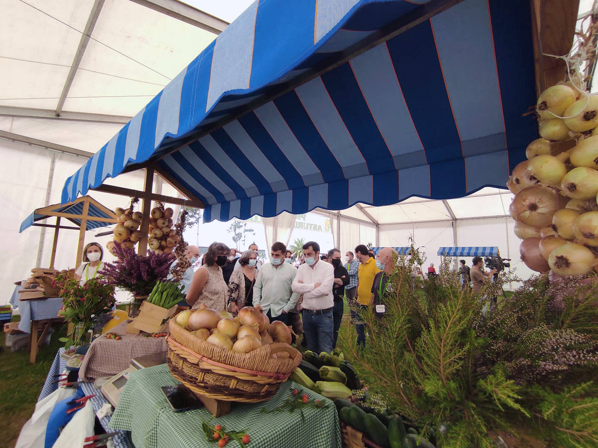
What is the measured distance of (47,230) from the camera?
7457mm

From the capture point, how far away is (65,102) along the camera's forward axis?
612 centimetres

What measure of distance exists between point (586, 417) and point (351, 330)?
18.7 inches

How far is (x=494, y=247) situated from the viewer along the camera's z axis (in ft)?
62.7

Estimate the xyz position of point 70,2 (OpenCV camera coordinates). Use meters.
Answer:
(-3.01, -2.92, 3.61)

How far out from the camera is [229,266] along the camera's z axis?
4.98 metres

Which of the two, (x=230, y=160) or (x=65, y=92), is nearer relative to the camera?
(x=230, y=160)

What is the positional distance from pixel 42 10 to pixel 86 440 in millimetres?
5250

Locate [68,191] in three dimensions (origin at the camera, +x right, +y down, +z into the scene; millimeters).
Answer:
(-3008, -420, 3570)

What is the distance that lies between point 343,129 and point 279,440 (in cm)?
199

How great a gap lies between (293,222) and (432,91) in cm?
1436

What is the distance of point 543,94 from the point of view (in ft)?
2.87

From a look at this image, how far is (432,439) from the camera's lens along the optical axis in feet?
3.39

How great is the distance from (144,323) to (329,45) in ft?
6.79

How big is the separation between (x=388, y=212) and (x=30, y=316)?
2111cm

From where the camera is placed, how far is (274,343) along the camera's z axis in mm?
1159

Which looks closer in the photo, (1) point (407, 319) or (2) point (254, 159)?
(1) point (407, 319)

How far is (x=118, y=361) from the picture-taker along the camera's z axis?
1.78 meters

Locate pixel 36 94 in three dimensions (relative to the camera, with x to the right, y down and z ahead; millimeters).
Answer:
(-5373, -2662, 5605)

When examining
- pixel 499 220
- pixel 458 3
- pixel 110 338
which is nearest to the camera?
pixel 458 3

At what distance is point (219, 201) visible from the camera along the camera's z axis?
3945 mm

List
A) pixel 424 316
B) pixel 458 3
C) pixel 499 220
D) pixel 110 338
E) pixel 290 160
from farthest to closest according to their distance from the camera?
pixel 499 220 > pixel 290 160 > pixel 110 338 > pixel 458 3 > pixel 424 316

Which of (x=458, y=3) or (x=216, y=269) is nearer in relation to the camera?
(x=458, y=3)
